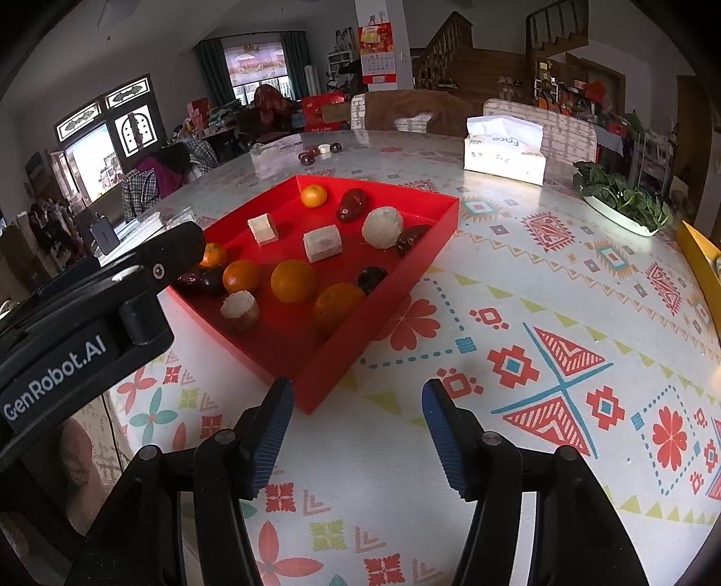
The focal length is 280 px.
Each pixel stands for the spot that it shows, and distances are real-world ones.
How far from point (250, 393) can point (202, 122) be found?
4.546 m

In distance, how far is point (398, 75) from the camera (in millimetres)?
1863

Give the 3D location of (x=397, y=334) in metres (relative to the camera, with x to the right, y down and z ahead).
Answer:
(0.028, 0.016, 0.188)

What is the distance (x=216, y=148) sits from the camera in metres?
3.123

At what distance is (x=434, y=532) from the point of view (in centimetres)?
9.9

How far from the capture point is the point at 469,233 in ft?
0.867

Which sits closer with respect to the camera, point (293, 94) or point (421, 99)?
point (421, 99)

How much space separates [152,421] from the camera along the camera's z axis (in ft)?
0.511

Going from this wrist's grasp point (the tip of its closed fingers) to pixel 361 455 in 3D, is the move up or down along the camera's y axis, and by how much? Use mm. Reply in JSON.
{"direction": "down", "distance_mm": 41}

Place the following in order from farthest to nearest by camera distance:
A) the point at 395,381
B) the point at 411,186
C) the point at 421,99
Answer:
the point at 421,99 → the point at 411,186 → the point at 395,381

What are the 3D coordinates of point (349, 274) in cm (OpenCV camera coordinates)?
(-0.6, -3.1, 23.5)

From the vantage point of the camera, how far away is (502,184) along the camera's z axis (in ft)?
1.164

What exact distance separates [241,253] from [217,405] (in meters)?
0.181

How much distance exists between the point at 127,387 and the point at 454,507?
26.8cm

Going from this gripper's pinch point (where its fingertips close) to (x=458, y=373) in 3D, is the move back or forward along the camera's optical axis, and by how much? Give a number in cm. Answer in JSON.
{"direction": "forward", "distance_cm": 3.2}

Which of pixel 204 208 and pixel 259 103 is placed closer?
pixel 204 208

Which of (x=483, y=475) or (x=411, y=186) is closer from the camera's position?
(x=483, y=475)

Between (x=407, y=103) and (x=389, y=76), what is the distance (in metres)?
1.815

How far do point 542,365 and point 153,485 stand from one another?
0.208 m

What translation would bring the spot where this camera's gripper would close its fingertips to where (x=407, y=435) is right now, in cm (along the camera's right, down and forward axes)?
(2.7, 3.2, 1.0)

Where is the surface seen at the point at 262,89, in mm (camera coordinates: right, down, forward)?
(-1205, -2857, 2561)

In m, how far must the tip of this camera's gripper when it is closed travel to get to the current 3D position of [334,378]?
0.035

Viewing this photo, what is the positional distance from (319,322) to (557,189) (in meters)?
0.457

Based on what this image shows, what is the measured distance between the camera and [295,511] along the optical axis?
115 mm

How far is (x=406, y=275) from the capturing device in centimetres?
19.4

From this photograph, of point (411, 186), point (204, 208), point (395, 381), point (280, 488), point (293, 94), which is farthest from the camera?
point (293, 94)

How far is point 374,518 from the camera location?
0.110 metres
